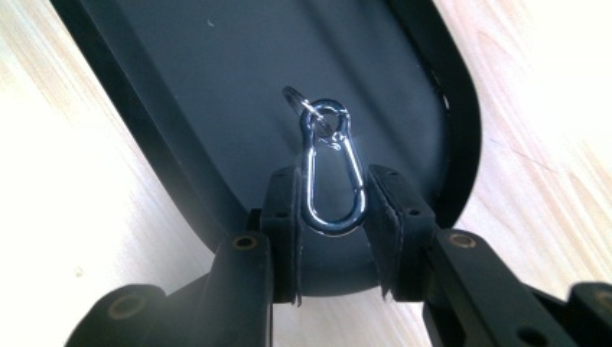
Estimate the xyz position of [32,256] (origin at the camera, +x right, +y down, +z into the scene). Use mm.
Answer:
(-156, 48, 178)

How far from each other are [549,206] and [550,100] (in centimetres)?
6.2

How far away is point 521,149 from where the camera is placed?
0.603ft

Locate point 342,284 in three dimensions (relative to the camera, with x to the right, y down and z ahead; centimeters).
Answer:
(2.0, 5.9, 16.8)

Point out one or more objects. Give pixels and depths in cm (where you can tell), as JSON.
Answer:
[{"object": "tray", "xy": [179, 87], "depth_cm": 17.6}, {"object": "small ring", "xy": [298, 99]}, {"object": "carabiner", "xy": [329, 169], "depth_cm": 18.5}]

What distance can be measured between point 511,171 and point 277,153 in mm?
138

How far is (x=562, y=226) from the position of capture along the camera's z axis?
18.7 centimetres

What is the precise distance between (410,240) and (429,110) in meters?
0.123

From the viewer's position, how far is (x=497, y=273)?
0.060 metres

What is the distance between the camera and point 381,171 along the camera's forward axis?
99mm

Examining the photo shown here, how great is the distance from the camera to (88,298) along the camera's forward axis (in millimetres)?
179

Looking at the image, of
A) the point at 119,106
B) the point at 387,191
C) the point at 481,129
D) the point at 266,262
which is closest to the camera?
the point at 266,262

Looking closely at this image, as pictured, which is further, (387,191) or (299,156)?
(299,156)

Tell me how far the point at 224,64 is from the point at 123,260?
0.413ft

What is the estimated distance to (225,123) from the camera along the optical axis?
0.581 feet

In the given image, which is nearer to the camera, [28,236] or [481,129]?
[481,129]

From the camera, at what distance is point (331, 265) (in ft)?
0.595

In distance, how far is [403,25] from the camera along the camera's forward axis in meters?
0.174
